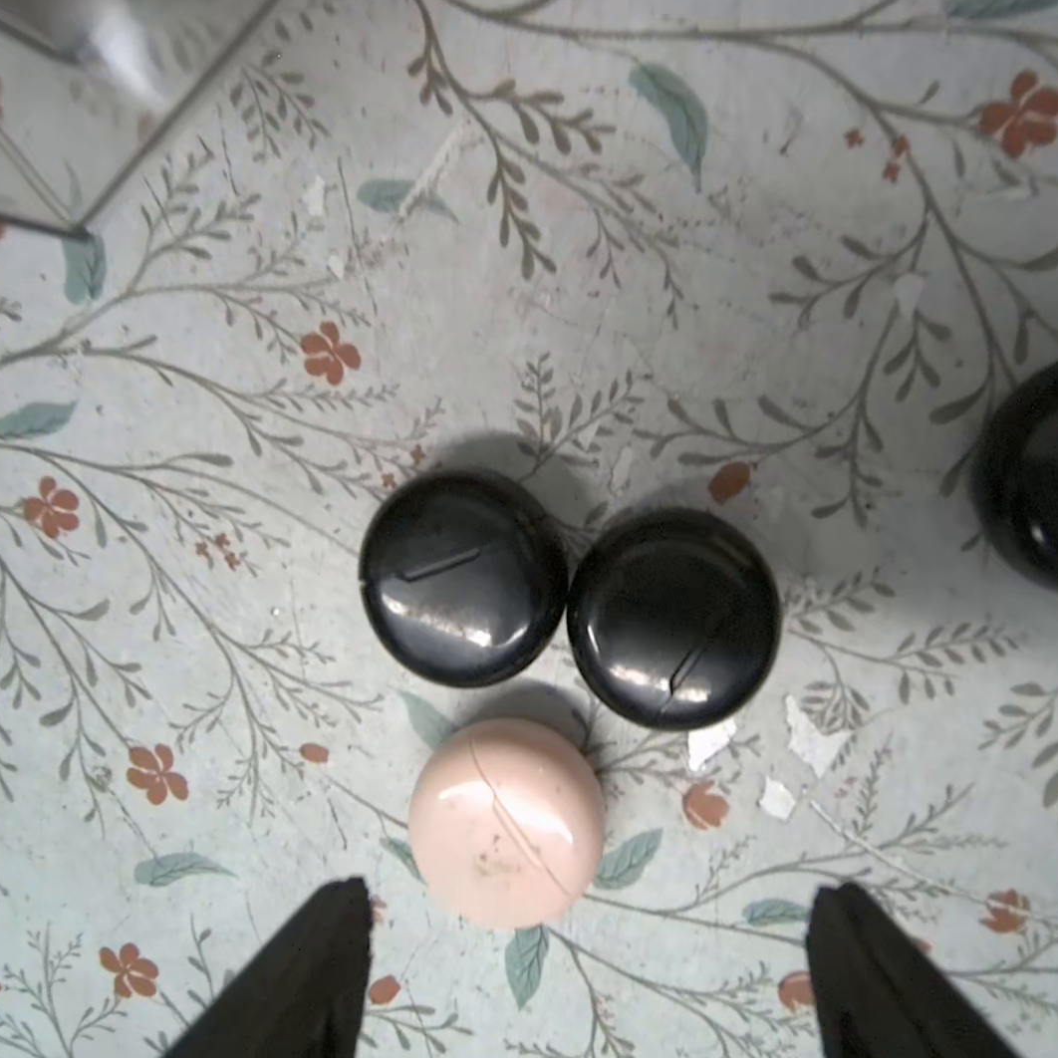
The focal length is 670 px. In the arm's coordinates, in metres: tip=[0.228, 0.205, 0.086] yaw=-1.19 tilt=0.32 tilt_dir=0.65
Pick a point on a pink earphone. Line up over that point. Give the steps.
Pink earphone: pixel (506, 822)
Where the gripper would land: (625, 728)
Offset right in the picture ~ -0.029 m
Offset up in the picture ~ -0.023 m
Picture right, in the arm's axes = (cos(yaw), sin(yaw)) = (cos(-1.19), sin(-1.19)) = (0.372, -0.928)
Picture up, in the arm's axes = (-sin(yaw), cos(yaw)) = (0.928, 0.372)
Move = offset right * picture right + offset up * picture up = -0.029 * (0.372, -0.928) + (-0.023) * (0.928, 0.372) = (-0.032, 0.018) m
Goal = tip + move = (0.228, 0.205) + (-0.032, 0.018) = (0.196, 0.223) m
Length of the move = sqrt((-0.032)**2 + 0.018**2) = 0.037 m
Lined up to begin with (within 0.02 m)? 0.037 >= 0.02, so no
